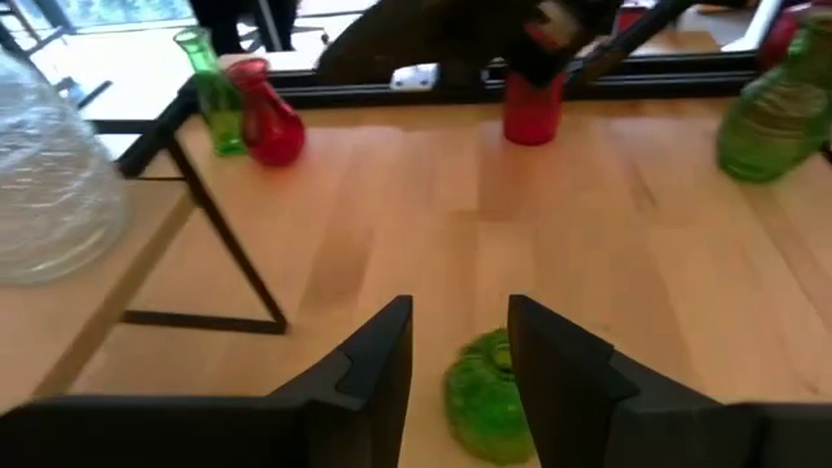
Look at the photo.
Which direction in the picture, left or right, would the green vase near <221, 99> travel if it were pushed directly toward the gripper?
right
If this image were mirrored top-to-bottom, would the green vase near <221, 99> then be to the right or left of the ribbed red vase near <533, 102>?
left
